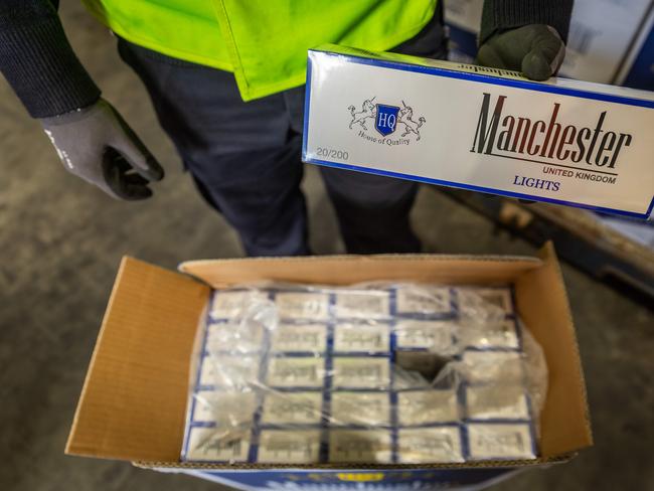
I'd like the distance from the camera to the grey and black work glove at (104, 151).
1133 millimeters
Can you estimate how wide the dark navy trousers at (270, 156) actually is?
414 millimeters
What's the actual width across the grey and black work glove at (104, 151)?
92 millimeters
